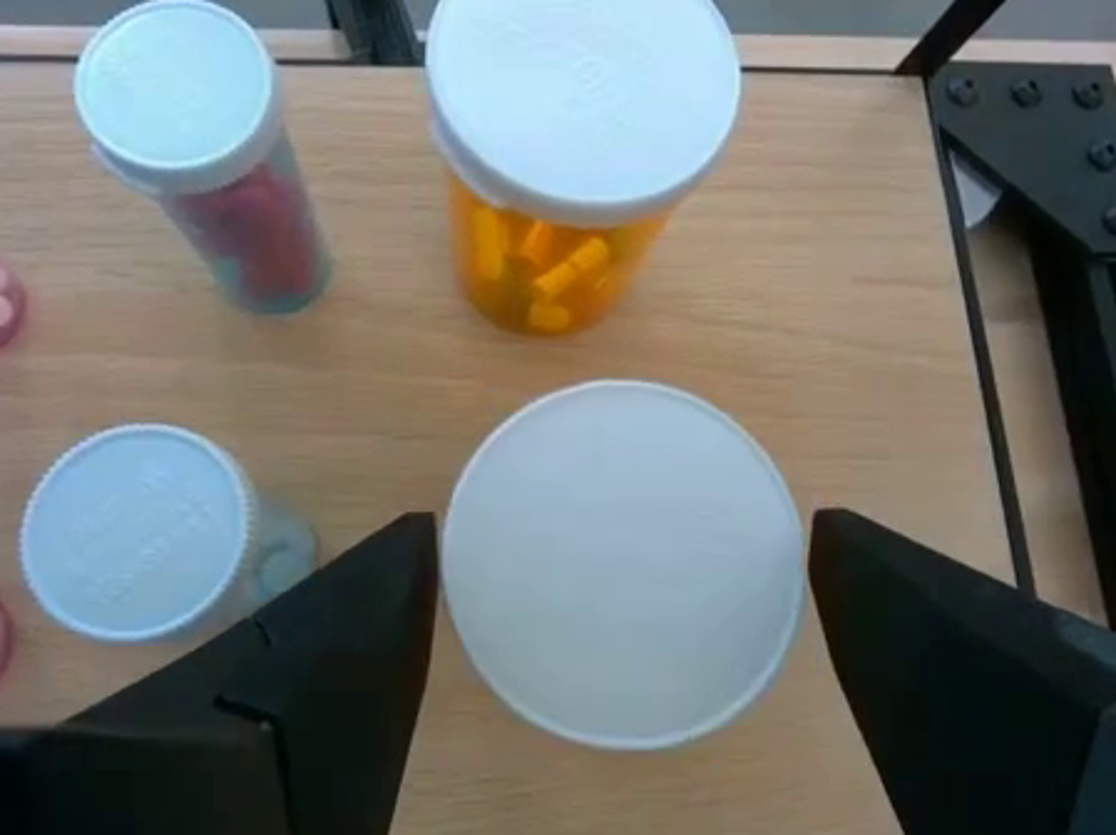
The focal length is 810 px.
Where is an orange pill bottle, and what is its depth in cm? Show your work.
Pixel: (577, 160)
Endpoints: (443, 155), (719, 155)
Span in pixels = 719 − 443 = 276 px
Actual span ≈ 3.8 cm
Depth = focal length × actual span ÷ span in pixels = 810 × 3.8 ÷ 276 = 11.2 cm
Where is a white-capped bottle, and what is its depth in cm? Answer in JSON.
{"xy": [622, 565], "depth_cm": 9.3}
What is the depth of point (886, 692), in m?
0.087
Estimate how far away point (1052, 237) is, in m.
0.231
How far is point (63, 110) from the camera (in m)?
0.170
